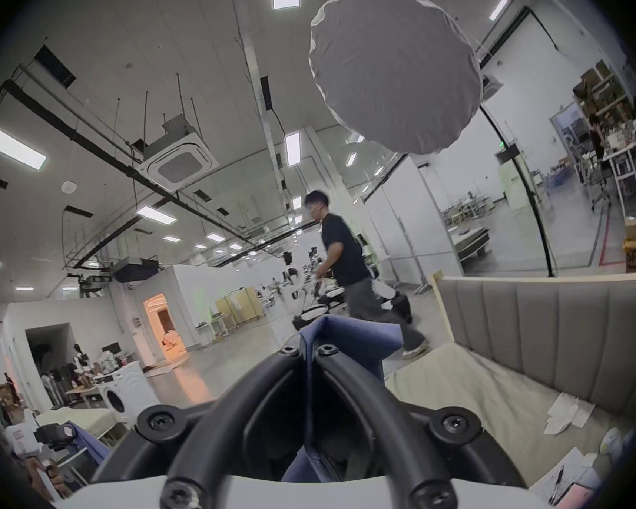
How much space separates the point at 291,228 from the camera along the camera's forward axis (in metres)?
8.641

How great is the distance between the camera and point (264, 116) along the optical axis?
3.576m

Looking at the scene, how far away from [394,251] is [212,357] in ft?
16.557

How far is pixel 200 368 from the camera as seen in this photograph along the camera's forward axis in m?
3.958

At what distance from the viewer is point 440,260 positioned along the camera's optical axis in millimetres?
2463

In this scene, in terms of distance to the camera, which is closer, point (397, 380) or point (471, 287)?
point (471, 287)

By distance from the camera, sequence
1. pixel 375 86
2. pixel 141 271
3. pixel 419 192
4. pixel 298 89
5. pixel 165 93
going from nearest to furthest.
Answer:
1. pixel 375 86
2. pixel 419 192
3. pixel 165 93
4. pixel 298 89
5. pixel 141 271

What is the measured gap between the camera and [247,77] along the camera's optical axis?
326.5 centimetres

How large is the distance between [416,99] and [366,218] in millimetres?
3758

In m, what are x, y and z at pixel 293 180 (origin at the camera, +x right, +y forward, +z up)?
(-0.846, 6.962, 2.557)

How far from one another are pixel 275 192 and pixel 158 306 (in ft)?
21.321

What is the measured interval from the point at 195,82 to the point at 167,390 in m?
6.231

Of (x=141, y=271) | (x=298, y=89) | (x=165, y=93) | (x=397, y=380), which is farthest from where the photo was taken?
(x=141, y=271)

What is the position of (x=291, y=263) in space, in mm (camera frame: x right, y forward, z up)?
(-497, 3918, -175)

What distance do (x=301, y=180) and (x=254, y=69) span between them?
405.6 centimetres

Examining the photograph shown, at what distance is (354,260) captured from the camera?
1836 millimetres

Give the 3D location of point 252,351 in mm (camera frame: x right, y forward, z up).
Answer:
(-1372, 4026, -2080)

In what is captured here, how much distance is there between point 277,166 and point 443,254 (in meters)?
5.192

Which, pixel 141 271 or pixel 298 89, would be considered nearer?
pixel 298 89

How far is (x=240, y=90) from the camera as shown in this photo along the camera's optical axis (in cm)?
354.5

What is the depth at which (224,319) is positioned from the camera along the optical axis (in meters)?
7.054

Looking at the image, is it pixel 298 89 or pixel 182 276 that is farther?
pixel 182 276

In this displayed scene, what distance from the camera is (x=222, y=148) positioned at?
5.140 meters
